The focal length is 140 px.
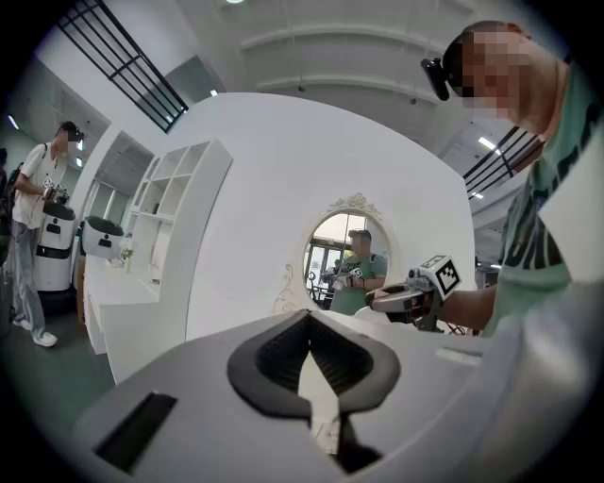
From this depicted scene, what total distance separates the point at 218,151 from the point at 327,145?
0.82 metres

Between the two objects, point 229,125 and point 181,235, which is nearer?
point 181,235

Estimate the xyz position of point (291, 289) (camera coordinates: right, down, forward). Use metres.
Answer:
(-0.063, 0.254, 0.723)

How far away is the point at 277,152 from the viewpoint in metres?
0.99

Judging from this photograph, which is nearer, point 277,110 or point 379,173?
point 379,173

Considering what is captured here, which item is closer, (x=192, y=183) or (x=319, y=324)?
(x=319, y=324)

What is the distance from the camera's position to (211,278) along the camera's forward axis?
85.7cm

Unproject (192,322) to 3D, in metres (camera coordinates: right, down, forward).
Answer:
(-0.817, 0.604, 0.816)

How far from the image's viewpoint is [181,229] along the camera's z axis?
74.7 centimetres

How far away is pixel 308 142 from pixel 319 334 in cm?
119.8

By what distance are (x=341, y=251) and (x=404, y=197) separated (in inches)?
21.20

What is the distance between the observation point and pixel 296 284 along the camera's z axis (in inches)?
28.32

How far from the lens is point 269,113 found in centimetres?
114.3

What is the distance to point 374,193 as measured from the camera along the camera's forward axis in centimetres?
80.4

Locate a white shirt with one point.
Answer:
(37, 218)

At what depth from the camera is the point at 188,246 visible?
81.5cm

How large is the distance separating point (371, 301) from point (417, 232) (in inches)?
28.08

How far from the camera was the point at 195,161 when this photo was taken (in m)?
0.95
